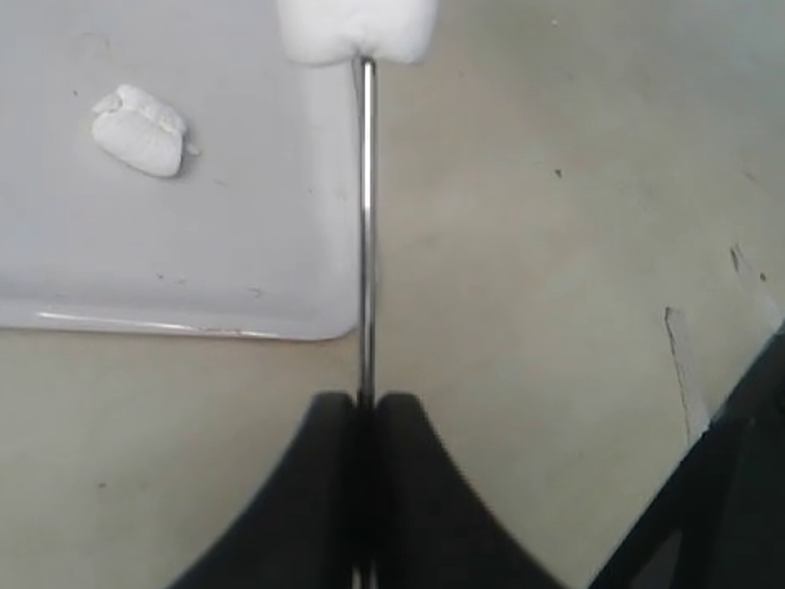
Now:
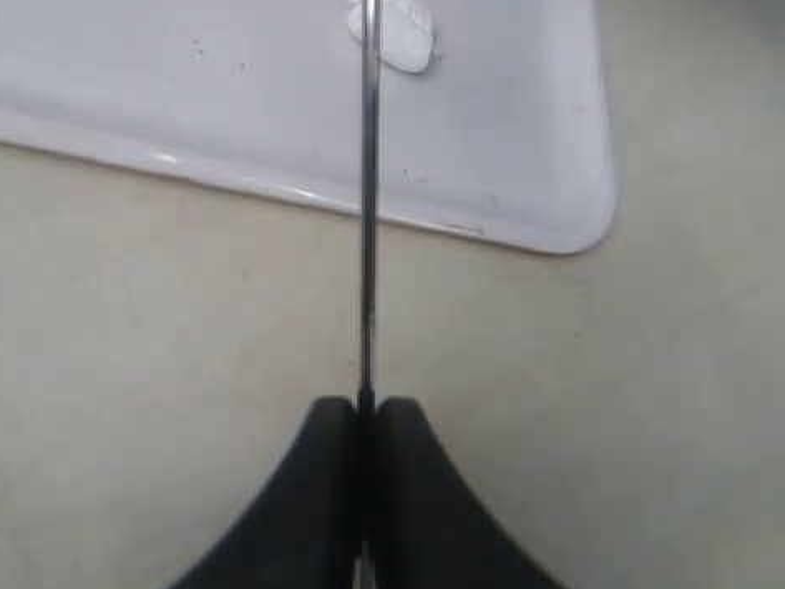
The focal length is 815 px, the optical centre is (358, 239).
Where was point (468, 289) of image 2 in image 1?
[231, 388]
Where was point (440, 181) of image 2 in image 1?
[199, 282]
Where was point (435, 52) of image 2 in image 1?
[191, 152]
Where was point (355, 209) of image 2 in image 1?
[104, 326]
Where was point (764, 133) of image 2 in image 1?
[522, 192]
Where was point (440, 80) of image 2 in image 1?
[198, 179]
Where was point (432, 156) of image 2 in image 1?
[189, 258]
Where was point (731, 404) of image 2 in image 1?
[495, 457]
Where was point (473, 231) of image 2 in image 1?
[233, 331]
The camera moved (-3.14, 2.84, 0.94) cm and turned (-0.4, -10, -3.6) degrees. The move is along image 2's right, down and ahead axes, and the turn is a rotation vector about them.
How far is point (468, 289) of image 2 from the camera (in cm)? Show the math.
Match in image 1: (231, 388)
Lens distortion: small
Without the rotation = (231, 388) rotated by (0.4, 10, 3.6) degrees = (365, 377)
Disparity in x = 365 - 468 = -103 px
Pixels from centre = 365 - 358 = 7 px
Depth = (focal length · move right - pixels from centre · move ahead) / disparity = (815 · (-3.14) - 7 · 0.94) / (-103) = (-2559.1 - 6.58) / (-103) = -2565.68 / (-103) = 24.9 cm
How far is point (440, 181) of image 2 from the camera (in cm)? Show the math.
Match in image 1: (199, 282)
Lens distortion: small
Without the rotation = (199, 282) rotated by (0.4, 10, 3.6) degrees = (341, 270)
Disparity in x = 341 - 440 = -99 px
Pixels from centre = 341 - 358 = -17 px
Depth = (focal length · move right - pixels from centre · move ahead) / disparity = (815 · (-3.14) - (-17) · 0.94) / (-99) = (-2559.1 - (-15.98)) / (-99) = -2543.12 / (-99) = 25.7 cm
